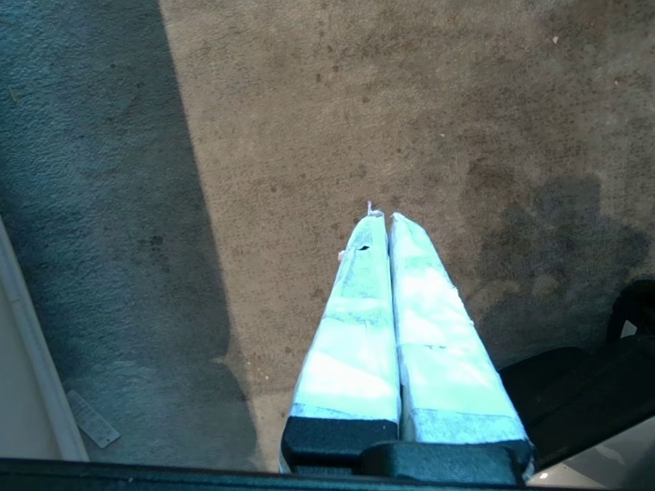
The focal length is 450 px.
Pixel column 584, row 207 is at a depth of 492 millimeters.
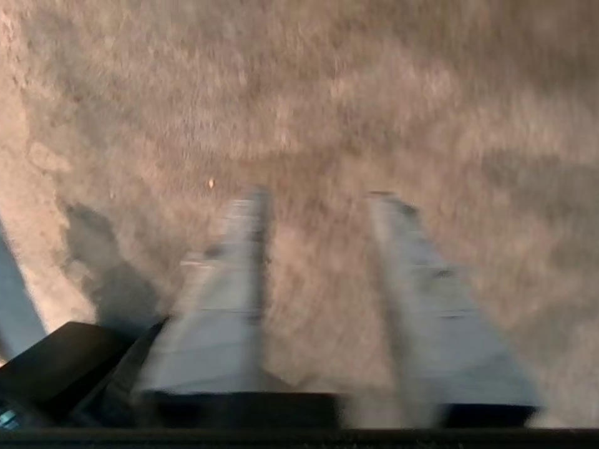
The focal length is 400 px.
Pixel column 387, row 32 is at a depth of 203 millimeters.
